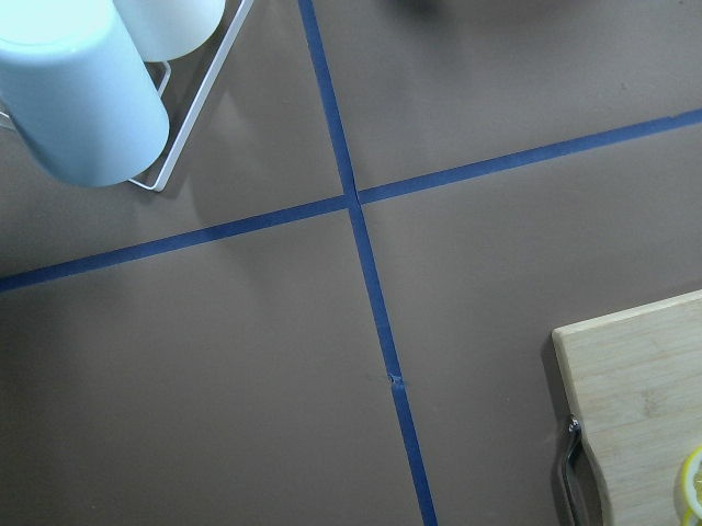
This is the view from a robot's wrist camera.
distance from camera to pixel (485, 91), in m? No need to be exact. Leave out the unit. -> 0.37
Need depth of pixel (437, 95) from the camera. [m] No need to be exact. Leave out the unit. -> 0.37
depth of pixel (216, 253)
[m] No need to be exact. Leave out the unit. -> 0.37
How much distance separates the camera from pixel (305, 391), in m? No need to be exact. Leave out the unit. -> 0.37
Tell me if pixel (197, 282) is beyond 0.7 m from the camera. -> No
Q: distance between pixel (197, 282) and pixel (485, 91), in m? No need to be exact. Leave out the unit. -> 0.25
